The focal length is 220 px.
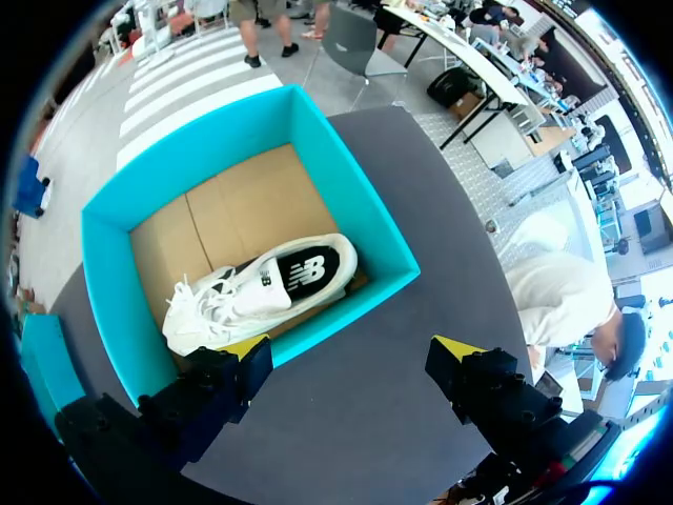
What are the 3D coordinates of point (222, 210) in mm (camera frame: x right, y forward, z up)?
(-206, 306, 77)

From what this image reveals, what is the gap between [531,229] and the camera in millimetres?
572

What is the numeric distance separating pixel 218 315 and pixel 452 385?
23.4 centimetres

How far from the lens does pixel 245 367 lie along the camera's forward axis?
0.247ft

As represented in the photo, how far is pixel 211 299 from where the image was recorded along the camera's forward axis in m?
0.21

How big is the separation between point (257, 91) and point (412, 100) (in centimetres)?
132.0

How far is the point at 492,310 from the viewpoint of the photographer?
1.369 feet

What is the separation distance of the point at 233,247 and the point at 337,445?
380mm

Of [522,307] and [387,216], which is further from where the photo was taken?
[522,307]

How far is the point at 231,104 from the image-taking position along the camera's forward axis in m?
0.20

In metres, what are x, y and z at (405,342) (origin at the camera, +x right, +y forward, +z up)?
(0.092, 0.352, -0.142)

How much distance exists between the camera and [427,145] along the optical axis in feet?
1.48

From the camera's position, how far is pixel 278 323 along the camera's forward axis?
0.22 metres

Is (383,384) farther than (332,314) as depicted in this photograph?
Yes

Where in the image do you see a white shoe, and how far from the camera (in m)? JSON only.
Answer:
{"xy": [264, 288], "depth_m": 0.213}

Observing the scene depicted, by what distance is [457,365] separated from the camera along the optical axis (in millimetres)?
77

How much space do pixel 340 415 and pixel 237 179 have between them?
42.9 centimetres

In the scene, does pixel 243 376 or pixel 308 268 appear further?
pixel 308 268
